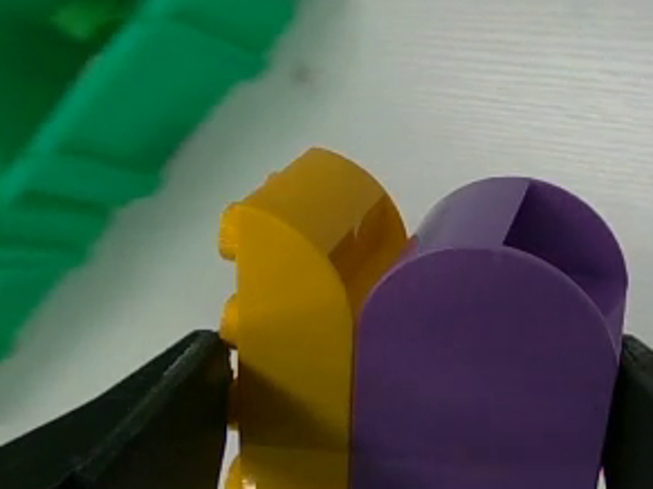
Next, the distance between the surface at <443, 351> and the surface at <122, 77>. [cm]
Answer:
Roughly 31.4 centimeters.
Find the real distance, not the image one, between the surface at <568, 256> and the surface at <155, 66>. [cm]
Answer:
About 31.1 centimeters, straight-line.
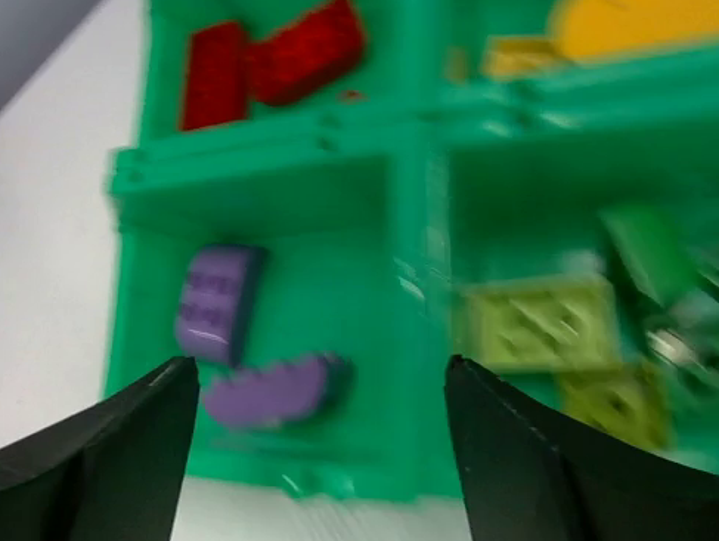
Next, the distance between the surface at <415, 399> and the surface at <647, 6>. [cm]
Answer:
Roughly 15.7 centimeters.
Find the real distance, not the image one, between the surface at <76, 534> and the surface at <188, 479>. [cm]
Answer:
About 22.7 centimeters, straight-line.
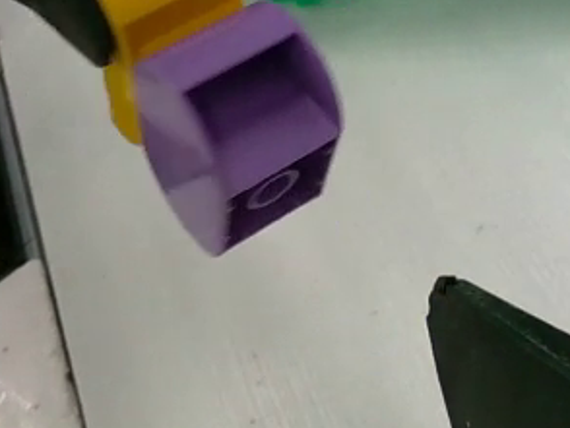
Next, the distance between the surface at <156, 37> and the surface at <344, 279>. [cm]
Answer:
Roughly 27.3 centimeters.
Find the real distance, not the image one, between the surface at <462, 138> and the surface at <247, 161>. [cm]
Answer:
About 28.5 centimeters, straight-line.
